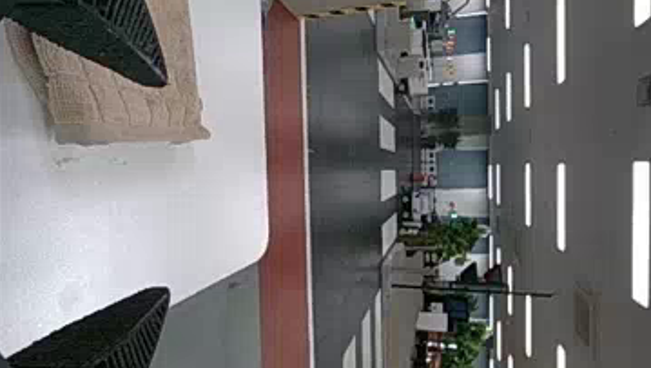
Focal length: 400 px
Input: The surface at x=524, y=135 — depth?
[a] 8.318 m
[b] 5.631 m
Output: [a]
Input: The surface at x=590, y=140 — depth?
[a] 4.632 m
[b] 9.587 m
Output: [a]
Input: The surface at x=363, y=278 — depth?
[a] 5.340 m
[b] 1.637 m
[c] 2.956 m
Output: [a]
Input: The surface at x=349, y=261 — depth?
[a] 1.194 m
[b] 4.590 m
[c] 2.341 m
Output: [b]
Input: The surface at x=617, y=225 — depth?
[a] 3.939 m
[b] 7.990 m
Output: [a]
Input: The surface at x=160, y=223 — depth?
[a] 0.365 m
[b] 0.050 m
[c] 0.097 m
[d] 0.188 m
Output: [a]
